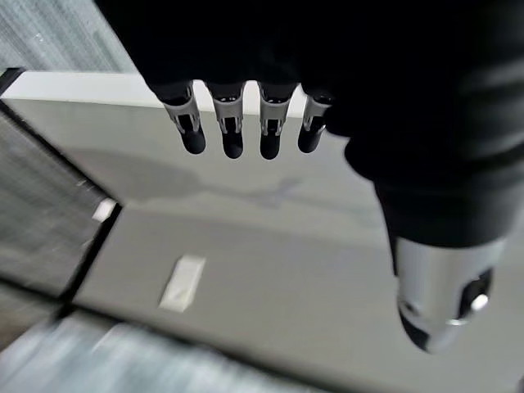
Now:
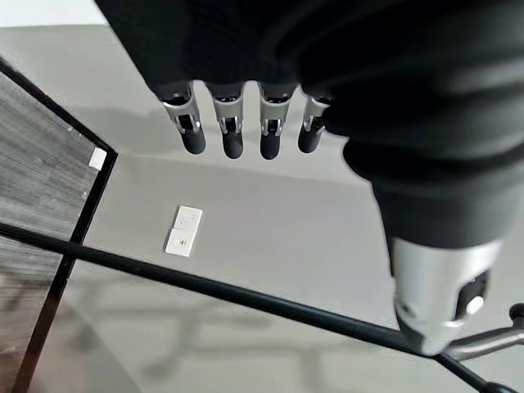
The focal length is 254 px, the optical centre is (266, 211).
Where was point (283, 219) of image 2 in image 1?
[282, 270]
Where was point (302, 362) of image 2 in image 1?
out of view
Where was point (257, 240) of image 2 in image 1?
[255, 293]
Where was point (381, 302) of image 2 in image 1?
[386, 363]
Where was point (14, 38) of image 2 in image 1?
[37, 105]
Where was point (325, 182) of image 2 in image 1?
[322, 233]
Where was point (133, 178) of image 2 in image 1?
[135, 228]
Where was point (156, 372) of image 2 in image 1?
out of view
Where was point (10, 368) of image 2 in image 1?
out of view
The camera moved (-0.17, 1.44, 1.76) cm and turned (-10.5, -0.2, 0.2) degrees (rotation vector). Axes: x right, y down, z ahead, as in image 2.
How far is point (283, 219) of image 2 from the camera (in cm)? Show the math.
In image 1: (282, 270)
Lens distortion: small
With the camera's turn undone = (282, 270) rotated by (10.5, 0.2, -0.2) degrees = (283, 222)
Parallax in y = 222 − 219 = 3 px, too small to triangulate
Depth ≈ 85.6 cm
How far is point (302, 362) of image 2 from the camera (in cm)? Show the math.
In image 1: out of view, so can't triangulate
Depth ≈ 71.7 cm
